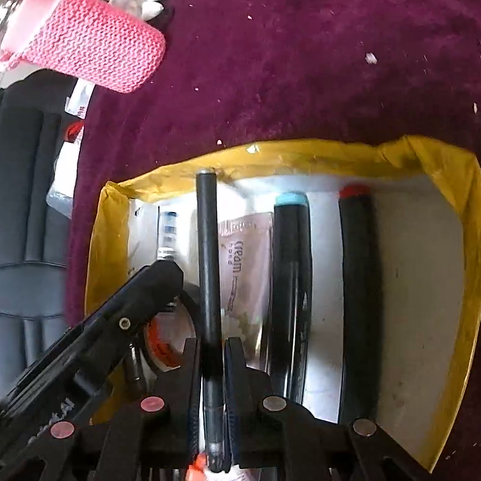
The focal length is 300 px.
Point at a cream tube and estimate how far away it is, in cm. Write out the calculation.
Location: (244, 263)
Edges: (245, 215), (245, 349)
Apparent span = 349 - 215 = 134 px
Actual span: about 6.4 cm
Depth = focal length * actual span / apparent span = 300 * 6.4 / 134 = 14.3 cm
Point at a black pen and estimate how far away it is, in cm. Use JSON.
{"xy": [208, 263], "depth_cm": 12.0}
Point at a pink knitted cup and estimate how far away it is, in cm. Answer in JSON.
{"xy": [91, 43], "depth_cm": 17.1}
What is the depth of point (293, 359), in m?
0.117
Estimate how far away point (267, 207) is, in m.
0.133
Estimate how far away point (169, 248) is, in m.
0.175
